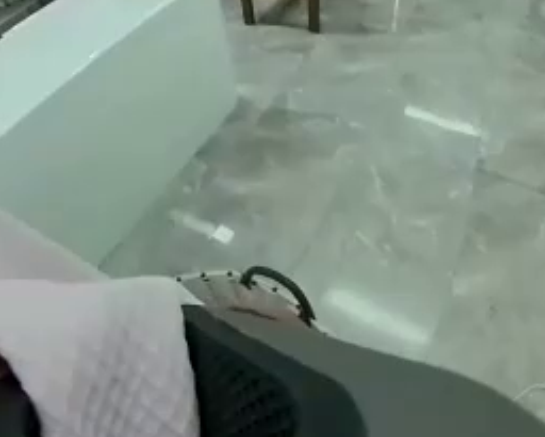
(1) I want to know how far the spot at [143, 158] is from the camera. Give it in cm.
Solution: around 92.6 cm
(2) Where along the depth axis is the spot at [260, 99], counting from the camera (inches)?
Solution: around 52.6 in
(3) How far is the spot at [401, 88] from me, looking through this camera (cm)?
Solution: around 132.8 cm
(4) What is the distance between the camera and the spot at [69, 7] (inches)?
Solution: around 34.9 in
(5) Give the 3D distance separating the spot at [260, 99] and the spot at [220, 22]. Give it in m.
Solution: around 0.400 m
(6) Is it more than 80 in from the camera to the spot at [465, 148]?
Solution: no
